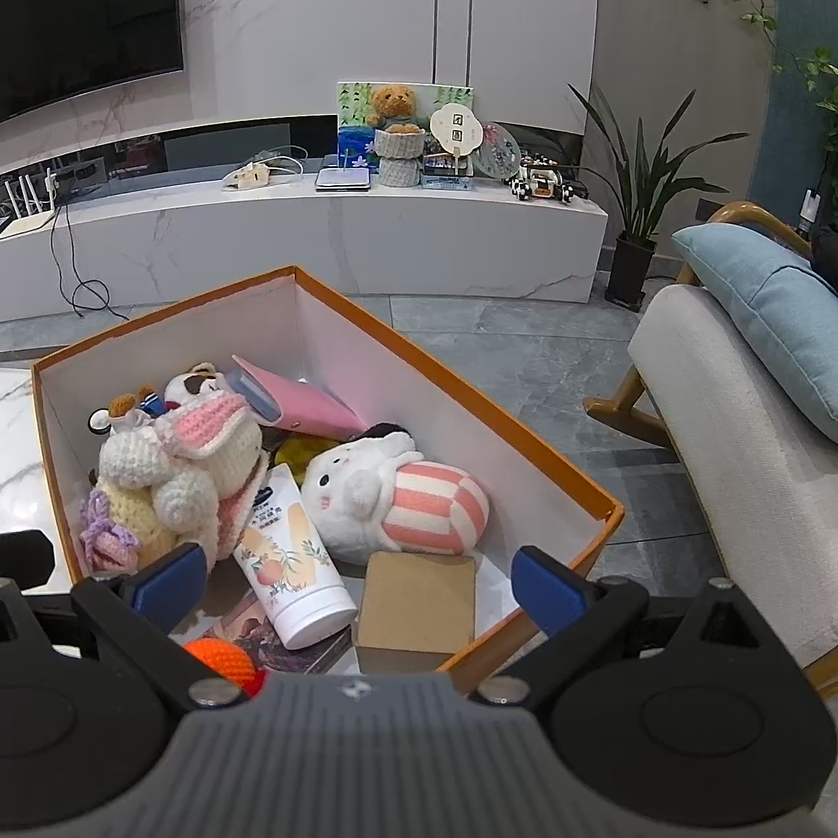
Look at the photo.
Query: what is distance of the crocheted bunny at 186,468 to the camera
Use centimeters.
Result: 23.4 cm
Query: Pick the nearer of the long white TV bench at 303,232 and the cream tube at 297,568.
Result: the cream tube
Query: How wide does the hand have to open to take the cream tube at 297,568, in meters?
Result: 0.046 m
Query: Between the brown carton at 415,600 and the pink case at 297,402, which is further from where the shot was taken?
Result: the pink case
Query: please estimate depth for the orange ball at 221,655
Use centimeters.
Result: 20.6 cm
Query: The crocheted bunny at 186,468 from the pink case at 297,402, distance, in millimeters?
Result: 107 mm
